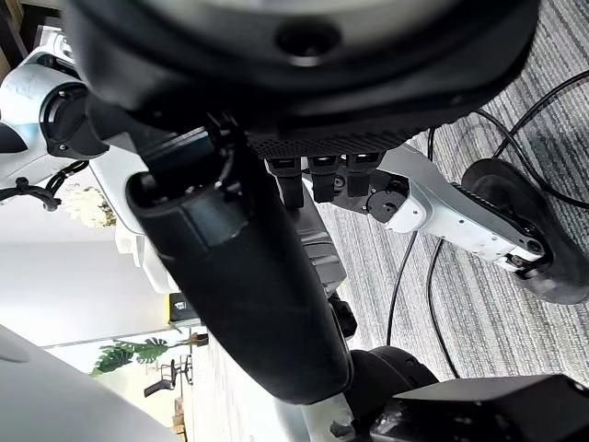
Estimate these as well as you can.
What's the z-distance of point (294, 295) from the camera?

around 8.6 centimeters

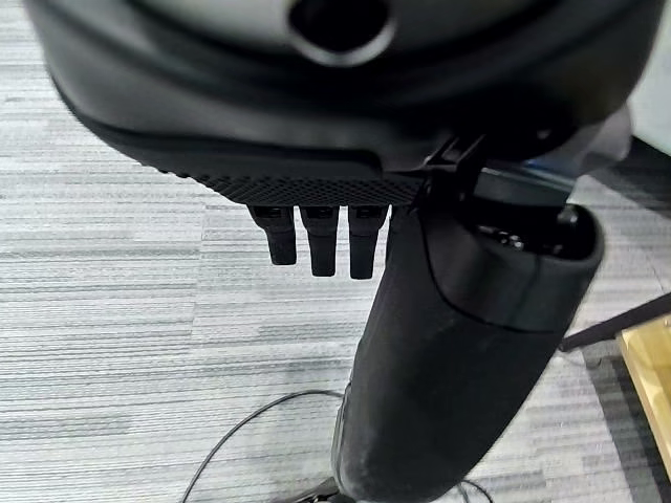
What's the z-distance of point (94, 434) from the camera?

around 45.3 centimeters

